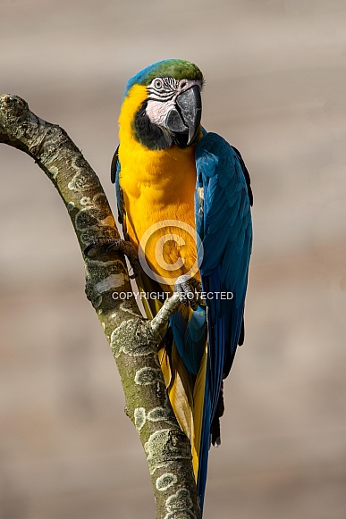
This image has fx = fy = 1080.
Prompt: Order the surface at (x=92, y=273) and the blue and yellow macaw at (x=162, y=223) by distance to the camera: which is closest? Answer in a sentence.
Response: I'd say the surface at (x=92, y=273).

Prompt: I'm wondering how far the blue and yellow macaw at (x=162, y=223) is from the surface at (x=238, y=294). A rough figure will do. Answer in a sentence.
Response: I'd say 0.2 meters.

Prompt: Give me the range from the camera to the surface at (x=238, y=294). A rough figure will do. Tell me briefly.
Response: 1.9 meters from the camera.

